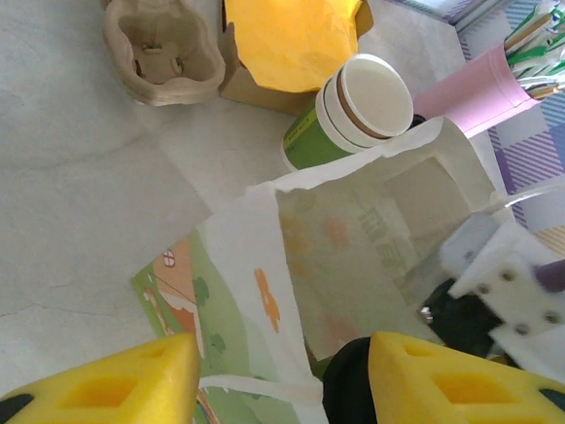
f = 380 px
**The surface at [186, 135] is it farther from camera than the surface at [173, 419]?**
Yes.

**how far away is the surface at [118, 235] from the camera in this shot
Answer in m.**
0.346 m.

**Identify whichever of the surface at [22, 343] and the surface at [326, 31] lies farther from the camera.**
The surface at [326, 31].

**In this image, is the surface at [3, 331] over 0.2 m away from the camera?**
Yes.

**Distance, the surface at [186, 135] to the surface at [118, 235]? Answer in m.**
0.130 m.

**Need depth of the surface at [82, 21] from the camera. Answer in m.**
0.386 m.

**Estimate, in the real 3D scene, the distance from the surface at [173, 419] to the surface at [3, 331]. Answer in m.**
0.289 m.

